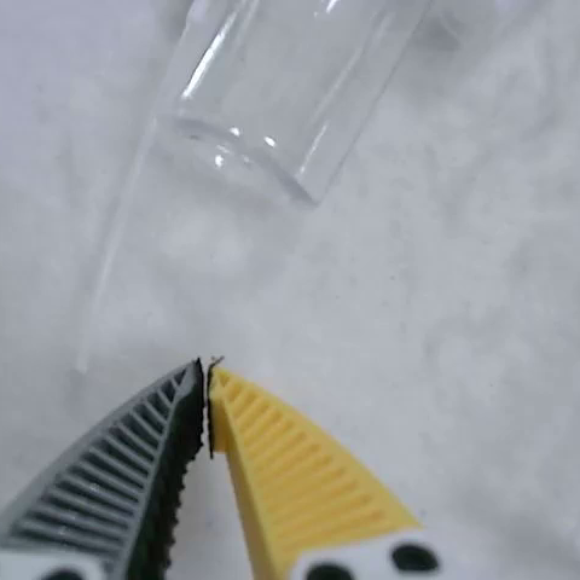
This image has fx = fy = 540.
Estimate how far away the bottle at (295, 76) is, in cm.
15.6
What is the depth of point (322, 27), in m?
0.147
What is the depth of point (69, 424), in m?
0.152
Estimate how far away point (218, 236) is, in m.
0.152
